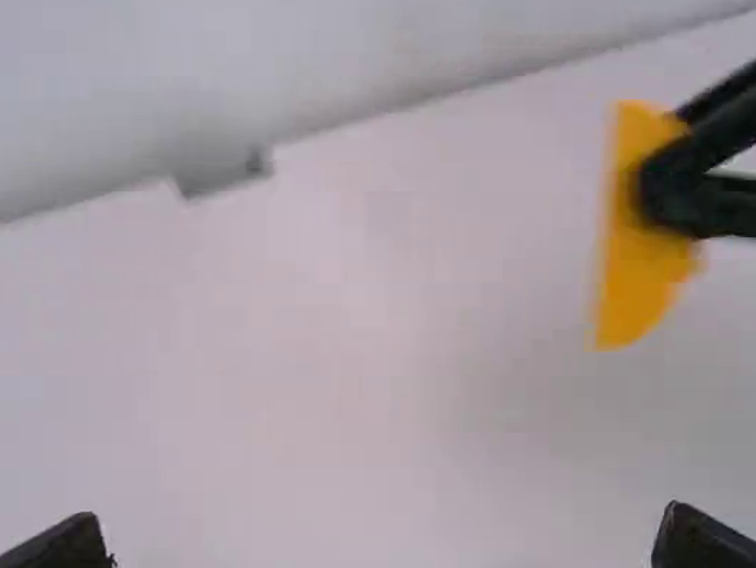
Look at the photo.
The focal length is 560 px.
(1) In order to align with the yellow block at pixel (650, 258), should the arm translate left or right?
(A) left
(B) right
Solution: B
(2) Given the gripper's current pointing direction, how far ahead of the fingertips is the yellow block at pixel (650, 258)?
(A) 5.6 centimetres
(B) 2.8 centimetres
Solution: A
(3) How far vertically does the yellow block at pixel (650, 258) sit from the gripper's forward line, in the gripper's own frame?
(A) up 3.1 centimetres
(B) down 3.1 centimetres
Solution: A
